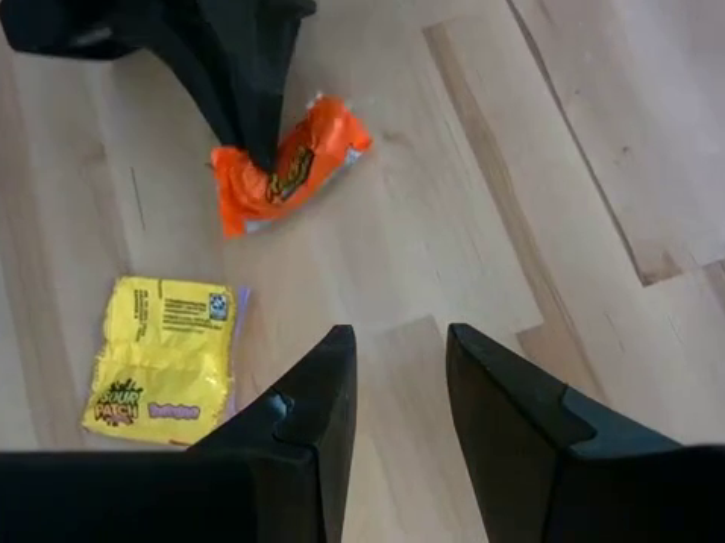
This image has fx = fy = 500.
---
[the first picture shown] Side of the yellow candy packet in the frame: left.
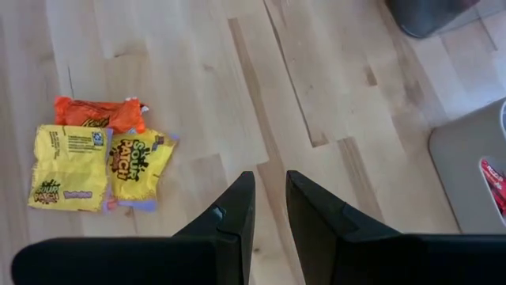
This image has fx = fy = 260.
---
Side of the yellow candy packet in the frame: left.
